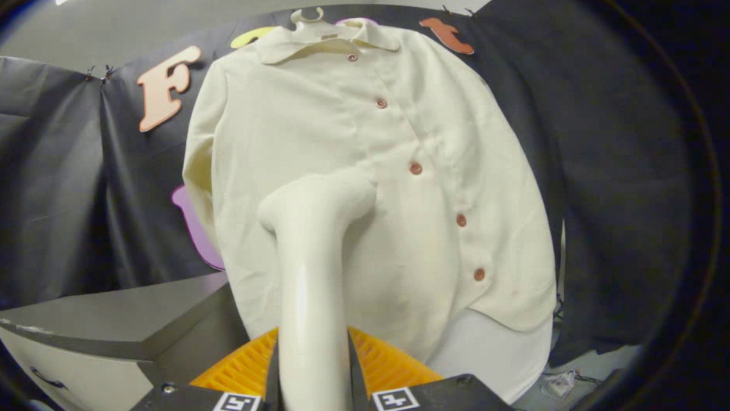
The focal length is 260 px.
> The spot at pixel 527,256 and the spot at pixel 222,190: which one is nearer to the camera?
the spot at pixel 222,190
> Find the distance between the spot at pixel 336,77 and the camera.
about 296 mm
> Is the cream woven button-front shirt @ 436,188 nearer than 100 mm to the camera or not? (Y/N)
N
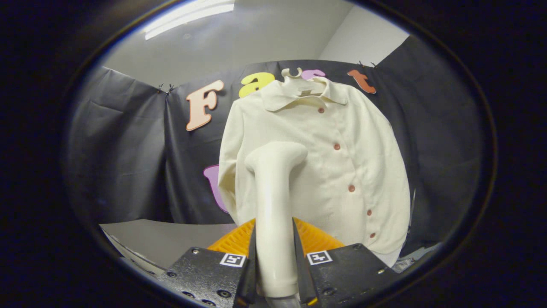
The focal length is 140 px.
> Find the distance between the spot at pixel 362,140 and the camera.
about 279 mm
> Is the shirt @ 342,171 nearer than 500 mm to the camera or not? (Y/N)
Y
